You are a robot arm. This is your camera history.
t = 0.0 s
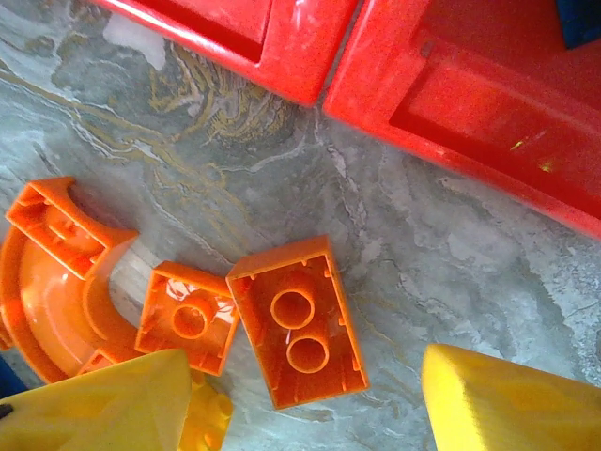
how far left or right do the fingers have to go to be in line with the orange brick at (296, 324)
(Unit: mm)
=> Left 3 mm.
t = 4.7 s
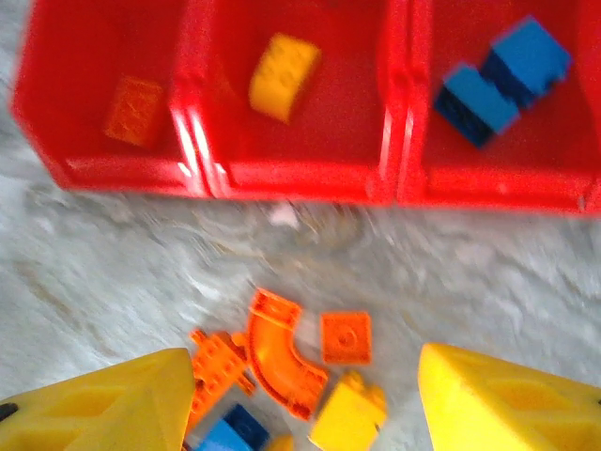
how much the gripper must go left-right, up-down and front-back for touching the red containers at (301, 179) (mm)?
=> Left 1 mm, up 0 mm and forward 152 mm.
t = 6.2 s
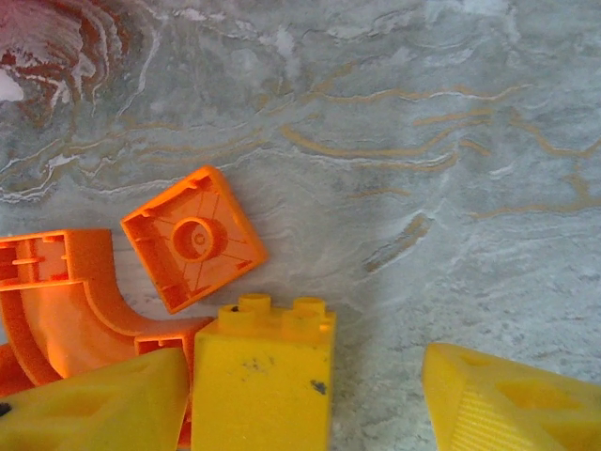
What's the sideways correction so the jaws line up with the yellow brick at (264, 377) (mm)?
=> Left 10 mm.
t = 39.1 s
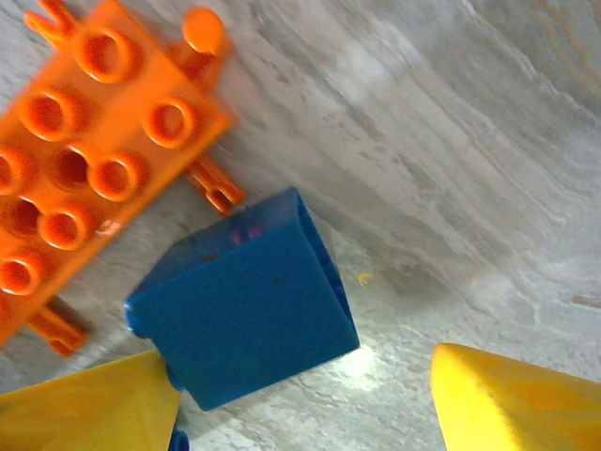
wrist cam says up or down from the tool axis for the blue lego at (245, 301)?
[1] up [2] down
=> 1
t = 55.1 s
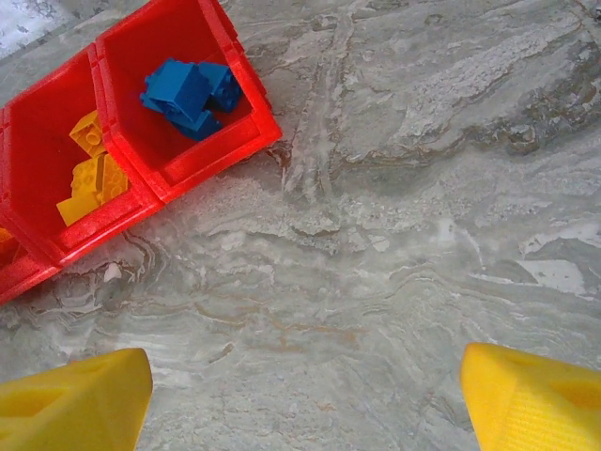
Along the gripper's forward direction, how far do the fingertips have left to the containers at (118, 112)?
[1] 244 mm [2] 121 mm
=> 1
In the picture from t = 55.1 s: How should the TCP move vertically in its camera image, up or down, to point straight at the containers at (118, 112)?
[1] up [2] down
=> 1
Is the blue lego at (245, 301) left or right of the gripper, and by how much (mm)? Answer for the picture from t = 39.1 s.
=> Left 12 mm.
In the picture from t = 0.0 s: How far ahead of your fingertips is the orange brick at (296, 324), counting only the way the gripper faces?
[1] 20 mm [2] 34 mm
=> 1
